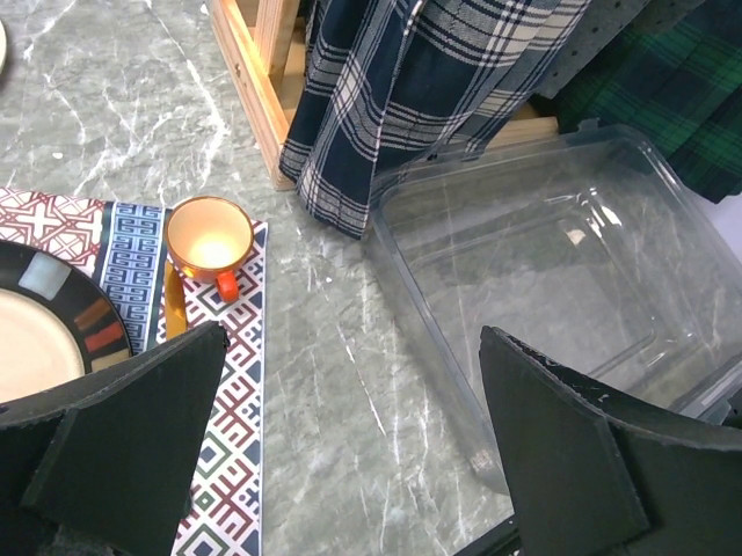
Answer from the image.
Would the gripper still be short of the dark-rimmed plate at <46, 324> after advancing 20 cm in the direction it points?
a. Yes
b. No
b. No
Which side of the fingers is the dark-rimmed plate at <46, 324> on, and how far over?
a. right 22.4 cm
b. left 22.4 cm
b. left 22.4 cm
